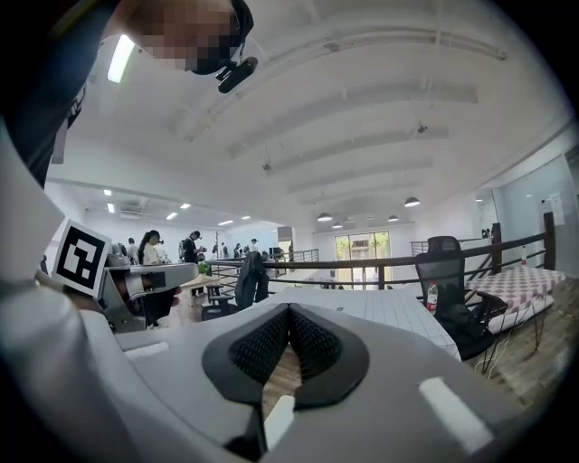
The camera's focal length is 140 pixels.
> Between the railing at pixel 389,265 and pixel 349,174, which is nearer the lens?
Comparing pixel 349,174 with the railing at pixel 389,265, the nearer to the camera is the railing at pixel 389,265.
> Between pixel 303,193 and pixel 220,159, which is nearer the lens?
Comparing pixel 220,159 with pixel 303,193, the nearer to the camera is pixel 220,159.
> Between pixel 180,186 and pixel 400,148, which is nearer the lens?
Comparing pixel 400,148 with pixel 180,186, the nearer to the camera is pixel 180,186.
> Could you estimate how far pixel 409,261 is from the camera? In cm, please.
From the lens, pixel 409,261 is about 96 centimetres away.
